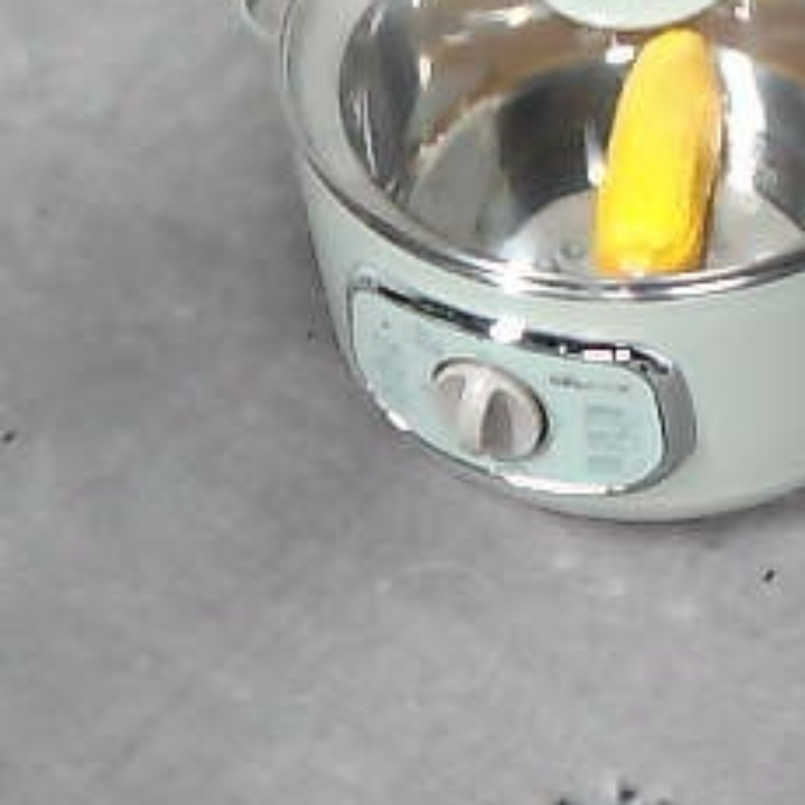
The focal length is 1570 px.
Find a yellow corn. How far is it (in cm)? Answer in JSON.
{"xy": [659, 159], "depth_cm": 54.5}
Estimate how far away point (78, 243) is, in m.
0.67
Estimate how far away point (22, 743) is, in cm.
54.2
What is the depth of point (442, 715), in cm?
54.2
